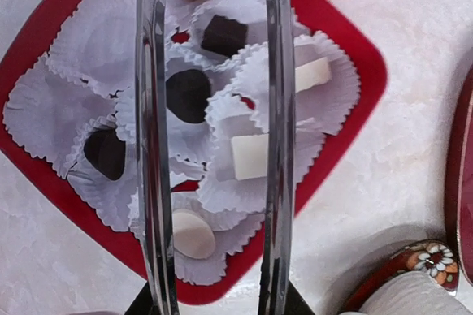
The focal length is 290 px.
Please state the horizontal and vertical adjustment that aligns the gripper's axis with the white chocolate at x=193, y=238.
14 mm left, 51 mm down.
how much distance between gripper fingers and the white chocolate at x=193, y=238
86 mm.
